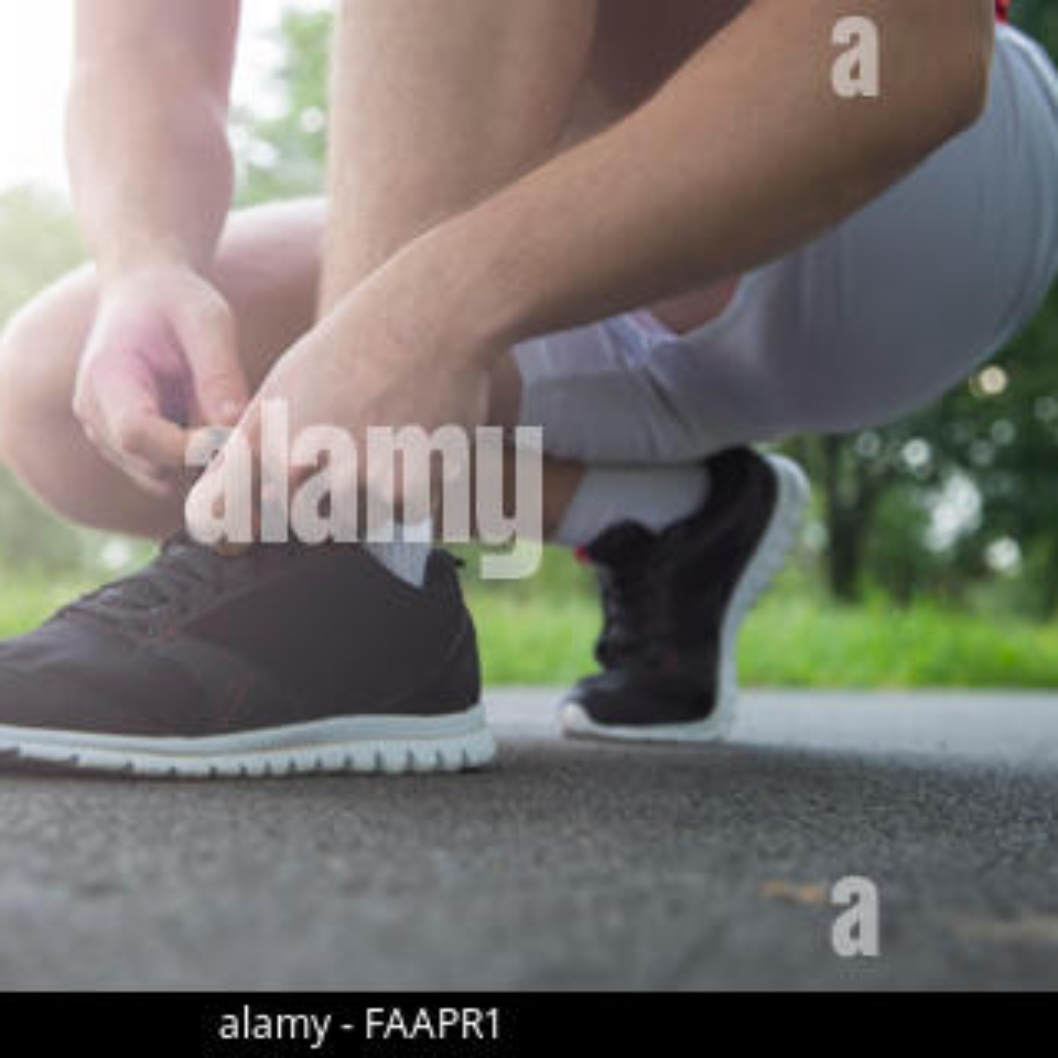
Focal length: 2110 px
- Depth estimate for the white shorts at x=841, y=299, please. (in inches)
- Somewhere near 47.3 inches.
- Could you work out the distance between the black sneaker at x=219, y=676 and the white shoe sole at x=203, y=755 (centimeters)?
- About 3.8 centimeters, straight-line.
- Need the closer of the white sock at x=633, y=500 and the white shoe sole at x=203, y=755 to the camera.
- The white shoe sole is closest.
